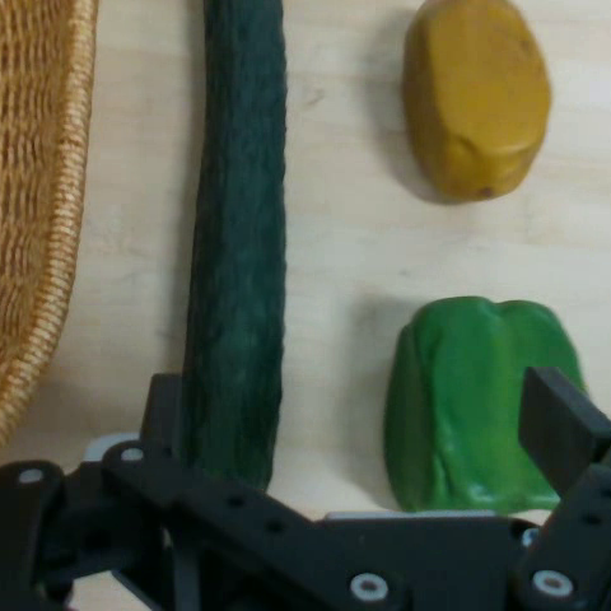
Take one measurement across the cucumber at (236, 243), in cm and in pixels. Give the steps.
Actual size ≈ 3.4 cm
Opposite edges: (194, 242), (285, 246)
Apparent size = √((285 - 194)² + (246 - 242)²) = 91 px
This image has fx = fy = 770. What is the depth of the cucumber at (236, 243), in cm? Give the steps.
Depth = focal length × actual size / apparent size = 770 × 3.4 / 91 = 28.8 cm
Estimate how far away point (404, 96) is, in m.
0.331
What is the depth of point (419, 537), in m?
0.113
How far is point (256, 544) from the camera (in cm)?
10.5
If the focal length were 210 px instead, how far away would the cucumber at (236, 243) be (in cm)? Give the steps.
Depth = focal length × actual size / apparent size = 210 × 3.4 / 91 = 7.8 cm
